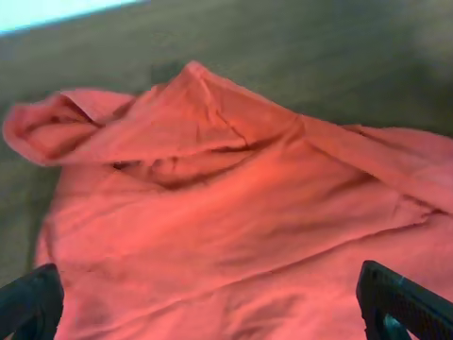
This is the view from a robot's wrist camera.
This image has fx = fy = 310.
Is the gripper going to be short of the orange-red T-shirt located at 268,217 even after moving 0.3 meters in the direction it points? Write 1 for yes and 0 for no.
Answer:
0
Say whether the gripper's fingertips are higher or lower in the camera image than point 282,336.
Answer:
The gripper's fingertips are higher in the camera image.
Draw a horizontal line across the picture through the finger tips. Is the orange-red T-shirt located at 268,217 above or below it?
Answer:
In the picture, the orange-red T-shirt located at 268,217 is above the finger tips.
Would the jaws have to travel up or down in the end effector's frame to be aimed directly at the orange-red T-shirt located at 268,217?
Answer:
In the end effector's frame, pointing straight at the orange-red T-shirt located at 268,217 requires the gripper to move down.
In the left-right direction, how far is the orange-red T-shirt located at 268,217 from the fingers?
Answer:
For the orange-red T-shirt located at 268,217: 0.046 meters to the right.
